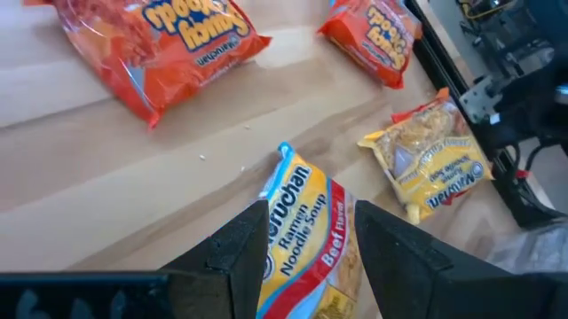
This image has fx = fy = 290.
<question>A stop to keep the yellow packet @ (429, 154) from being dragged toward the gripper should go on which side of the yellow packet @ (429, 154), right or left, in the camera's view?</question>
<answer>Left.</answer>
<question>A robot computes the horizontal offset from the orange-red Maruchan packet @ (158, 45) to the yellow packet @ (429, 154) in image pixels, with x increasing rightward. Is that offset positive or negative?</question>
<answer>Positive.</answer>
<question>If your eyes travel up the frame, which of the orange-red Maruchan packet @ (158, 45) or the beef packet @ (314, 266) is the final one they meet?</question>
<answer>The orange-red Maruchan packet.</answer>
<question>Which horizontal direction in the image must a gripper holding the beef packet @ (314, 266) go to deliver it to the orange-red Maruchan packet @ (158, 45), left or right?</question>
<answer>Left.</answer>
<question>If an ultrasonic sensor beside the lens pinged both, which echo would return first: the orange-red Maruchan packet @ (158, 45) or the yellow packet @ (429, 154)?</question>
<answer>The orange-red Maruchan packet.</answer>
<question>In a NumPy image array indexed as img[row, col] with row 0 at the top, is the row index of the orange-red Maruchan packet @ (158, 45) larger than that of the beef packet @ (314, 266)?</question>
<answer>No.</answer>
